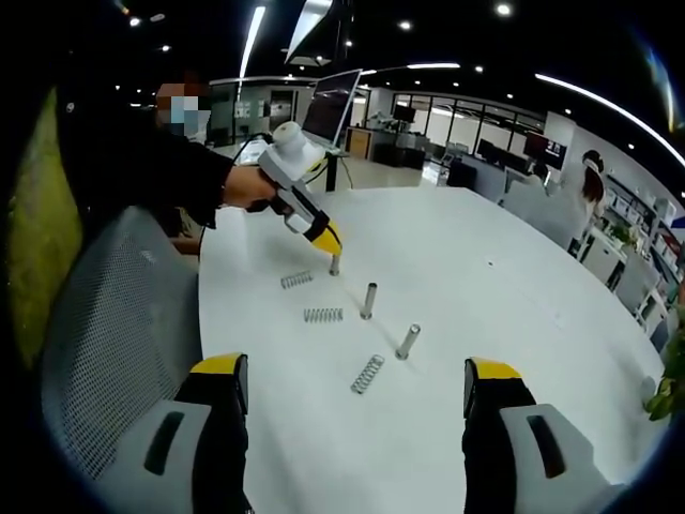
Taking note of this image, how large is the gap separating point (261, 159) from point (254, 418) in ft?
1.012

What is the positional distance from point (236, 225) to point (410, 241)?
1.344 ft

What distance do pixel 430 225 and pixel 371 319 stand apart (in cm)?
38.7

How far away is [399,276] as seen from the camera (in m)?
0.396

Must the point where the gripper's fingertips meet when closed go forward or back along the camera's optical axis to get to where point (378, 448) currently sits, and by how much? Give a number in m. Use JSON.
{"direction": "forward", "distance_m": 0.043}

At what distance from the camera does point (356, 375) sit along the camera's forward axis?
24.0 centimetres

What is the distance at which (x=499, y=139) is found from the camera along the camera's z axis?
4063mm

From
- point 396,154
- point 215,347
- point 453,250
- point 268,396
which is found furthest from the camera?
point 396,154

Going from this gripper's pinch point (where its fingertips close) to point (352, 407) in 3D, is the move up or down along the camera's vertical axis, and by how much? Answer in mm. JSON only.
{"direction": "down", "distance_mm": 94}

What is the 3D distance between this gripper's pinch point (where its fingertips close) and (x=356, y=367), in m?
0.138

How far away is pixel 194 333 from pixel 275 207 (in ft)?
0.733

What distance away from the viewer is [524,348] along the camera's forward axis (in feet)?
0.904

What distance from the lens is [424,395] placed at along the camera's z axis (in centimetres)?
22.1

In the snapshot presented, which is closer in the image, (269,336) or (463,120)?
(269,336)

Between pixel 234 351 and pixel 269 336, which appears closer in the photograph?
pixel 234 351

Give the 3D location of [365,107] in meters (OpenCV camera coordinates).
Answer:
(0.369, -4.213, 5.186)

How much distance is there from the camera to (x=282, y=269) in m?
0.377

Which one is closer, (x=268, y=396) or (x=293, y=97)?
(x=268, y=396)

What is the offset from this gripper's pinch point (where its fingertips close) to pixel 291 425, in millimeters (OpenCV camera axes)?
(-65, 104, 55)

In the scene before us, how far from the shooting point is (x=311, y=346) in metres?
0.265

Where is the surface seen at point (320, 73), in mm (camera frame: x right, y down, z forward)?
(-798, -4772, 4256)

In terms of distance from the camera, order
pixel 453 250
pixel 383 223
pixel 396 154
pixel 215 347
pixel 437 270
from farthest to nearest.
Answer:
pixel 396 154
pixel 383 223
pixel 453 250
pixel 437 270
pixel 215 347

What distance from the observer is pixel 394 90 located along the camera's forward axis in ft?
16.616

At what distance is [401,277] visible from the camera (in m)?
0.394

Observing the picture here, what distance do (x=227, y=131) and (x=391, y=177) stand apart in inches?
157.30

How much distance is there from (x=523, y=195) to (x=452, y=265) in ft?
2.990

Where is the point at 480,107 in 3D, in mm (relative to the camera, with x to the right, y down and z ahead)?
(3171, -3814, 3997)
